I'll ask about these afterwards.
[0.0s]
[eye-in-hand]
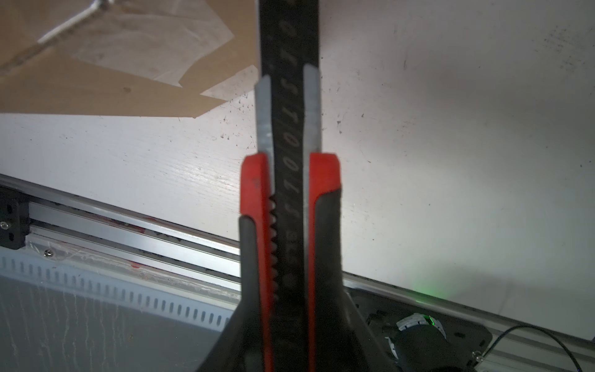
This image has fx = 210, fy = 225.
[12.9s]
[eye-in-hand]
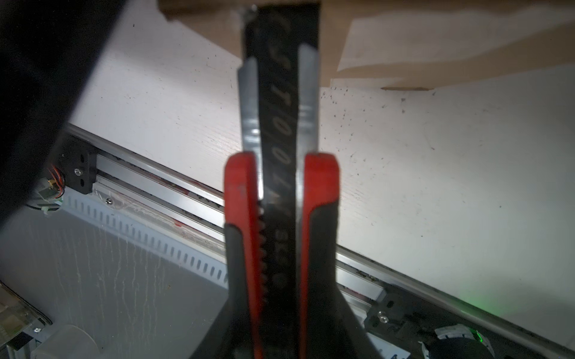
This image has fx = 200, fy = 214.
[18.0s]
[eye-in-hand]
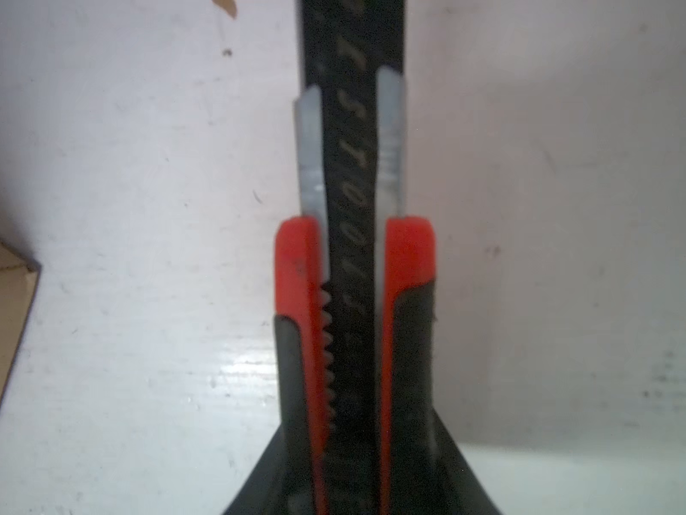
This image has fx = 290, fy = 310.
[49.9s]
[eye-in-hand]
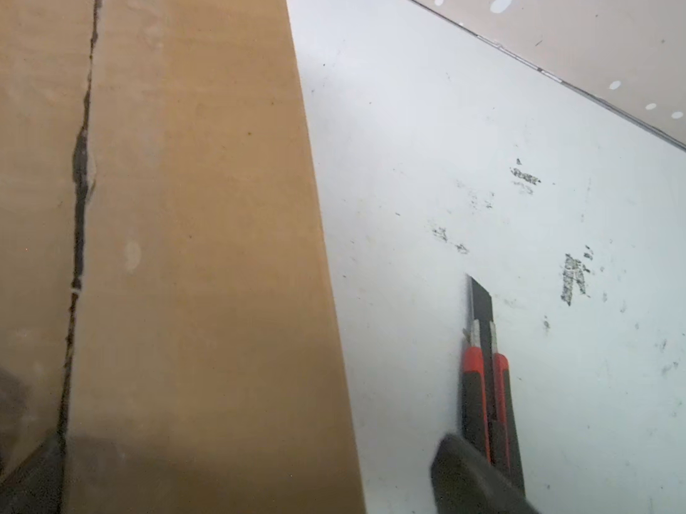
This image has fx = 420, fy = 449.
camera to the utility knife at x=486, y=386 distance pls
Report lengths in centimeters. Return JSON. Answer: {"value_cm": 32.4}
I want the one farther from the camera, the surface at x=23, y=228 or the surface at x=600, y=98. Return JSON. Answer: {"value": "surface at x=600, y=98"}
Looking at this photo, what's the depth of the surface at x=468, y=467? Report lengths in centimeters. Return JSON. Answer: {"value_cm": 9.0}
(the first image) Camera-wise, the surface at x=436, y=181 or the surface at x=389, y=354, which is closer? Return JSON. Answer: {"value": "surface at x=436, y=181"}
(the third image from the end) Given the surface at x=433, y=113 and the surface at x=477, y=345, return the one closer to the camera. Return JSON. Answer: {"value": "surface at x=433, y=113"}
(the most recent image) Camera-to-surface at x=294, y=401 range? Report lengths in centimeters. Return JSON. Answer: {"value_cm": 10.6}
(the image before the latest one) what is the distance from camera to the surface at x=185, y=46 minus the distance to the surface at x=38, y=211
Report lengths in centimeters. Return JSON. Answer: {"value_cm": -2.4}
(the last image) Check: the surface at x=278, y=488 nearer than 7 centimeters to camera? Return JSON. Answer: {"value": false}
